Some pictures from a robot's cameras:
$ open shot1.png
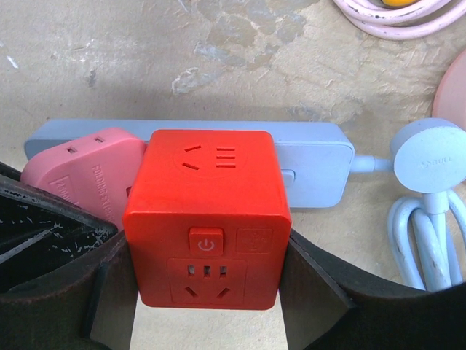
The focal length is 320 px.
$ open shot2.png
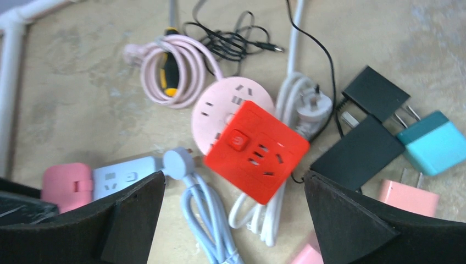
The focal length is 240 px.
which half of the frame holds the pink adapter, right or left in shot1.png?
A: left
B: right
A
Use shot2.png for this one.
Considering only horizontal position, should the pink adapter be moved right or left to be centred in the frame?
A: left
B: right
B
